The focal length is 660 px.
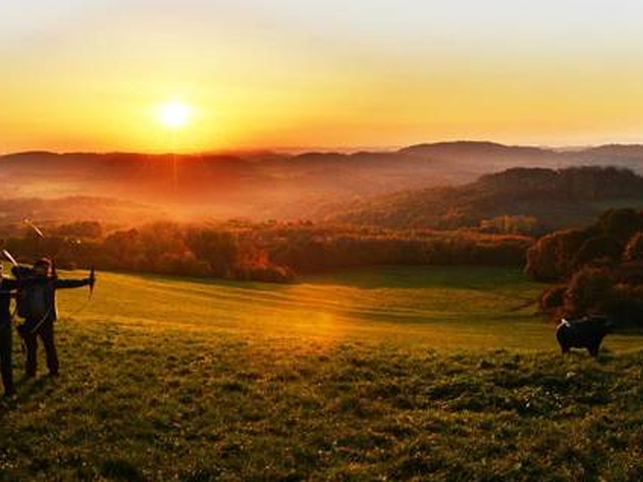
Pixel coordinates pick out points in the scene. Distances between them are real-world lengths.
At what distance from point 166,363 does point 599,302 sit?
55143 millimetres

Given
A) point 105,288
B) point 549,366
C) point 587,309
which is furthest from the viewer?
point 587,309

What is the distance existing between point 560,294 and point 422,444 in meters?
67.0

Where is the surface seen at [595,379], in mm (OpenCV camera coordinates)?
(7484, 3814, 18895)

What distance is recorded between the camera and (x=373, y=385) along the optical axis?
63.8 ft

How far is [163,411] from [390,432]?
5.69 m

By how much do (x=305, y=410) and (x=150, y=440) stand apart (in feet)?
13.8

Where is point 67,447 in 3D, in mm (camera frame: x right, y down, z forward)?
(-5500, 4491, 14024)

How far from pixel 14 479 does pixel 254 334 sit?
18719 millimetres

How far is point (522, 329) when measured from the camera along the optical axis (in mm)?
47807

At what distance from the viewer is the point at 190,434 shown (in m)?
15.3

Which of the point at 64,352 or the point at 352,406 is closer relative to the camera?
the point at 352,406

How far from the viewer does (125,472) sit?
43.7ft

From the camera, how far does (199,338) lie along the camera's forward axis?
89.1 feet

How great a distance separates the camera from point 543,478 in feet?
43.1

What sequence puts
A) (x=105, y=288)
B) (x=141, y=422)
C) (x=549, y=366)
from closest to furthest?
(x=141, y=422) → (x=549, y=366) → (x=105, y=288)

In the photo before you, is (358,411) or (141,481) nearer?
(141,481)

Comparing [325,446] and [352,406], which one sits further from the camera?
[352,406]

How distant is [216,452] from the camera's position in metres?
14.3

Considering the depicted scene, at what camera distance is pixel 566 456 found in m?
14.1

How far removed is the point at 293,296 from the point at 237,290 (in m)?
6.45

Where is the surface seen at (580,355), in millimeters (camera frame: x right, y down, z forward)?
(8146, 3628, 21736)

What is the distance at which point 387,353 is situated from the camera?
23899mm
